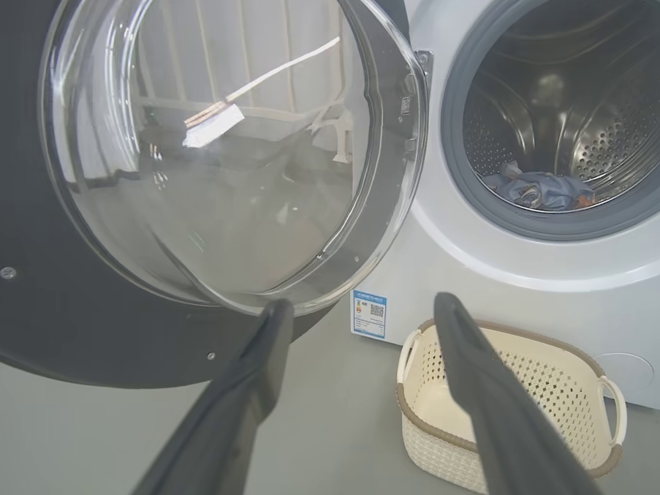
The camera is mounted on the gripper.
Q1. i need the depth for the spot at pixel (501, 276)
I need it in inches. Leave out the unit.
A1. 20.2

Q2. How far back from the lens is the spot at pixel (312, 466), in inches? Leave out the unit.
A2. 19.9

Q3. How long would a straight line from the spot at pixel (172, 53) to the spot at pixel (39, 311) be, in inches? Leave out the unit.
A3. 6.8

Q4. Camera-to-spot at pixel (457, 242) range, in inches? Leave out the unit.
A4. 20.7

